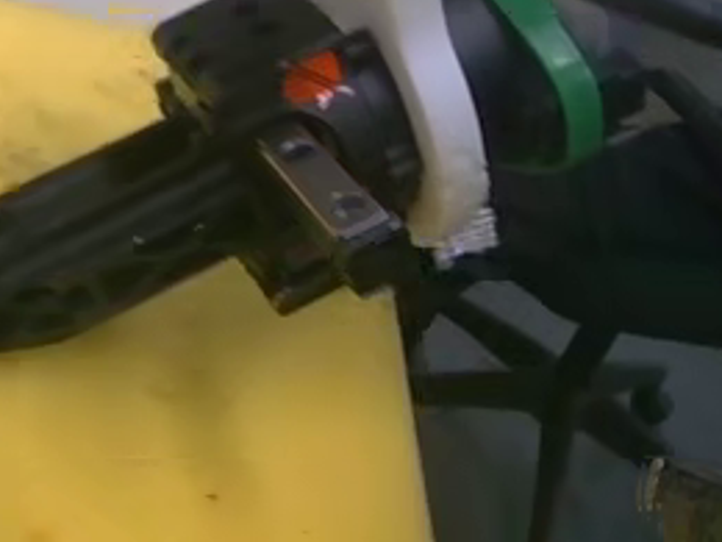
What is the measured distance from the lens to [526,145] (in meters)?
0.236

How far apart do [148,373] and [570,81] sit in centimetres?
10.6

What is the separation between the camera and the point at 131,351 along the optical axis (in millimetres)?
245

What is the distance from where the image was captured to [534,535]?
1.263 meters

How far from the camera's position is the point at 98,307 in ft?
0.738

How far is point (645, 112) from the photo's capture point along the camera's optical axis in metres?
0.240

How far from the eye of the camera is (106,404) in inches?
8.95

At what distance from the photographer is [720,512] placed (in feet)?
0.311

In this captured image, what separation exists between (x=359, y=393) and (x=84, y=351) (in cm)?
6.5

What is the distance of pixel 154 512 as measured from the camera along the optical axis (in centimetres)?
20.7

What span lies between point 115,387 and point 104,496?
3.3cm

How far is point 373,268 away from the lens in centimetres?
19.2

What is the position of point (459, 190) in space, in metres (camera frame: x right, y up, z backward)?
(0.018, 0.015, -0.222)

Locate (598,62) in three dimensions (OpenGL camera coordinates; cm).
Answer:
(4.6, 4.0, -23.1)

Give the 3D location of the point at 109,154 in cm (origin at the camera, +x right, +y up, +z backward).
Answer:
(-5.4, 2.5, -23.4)
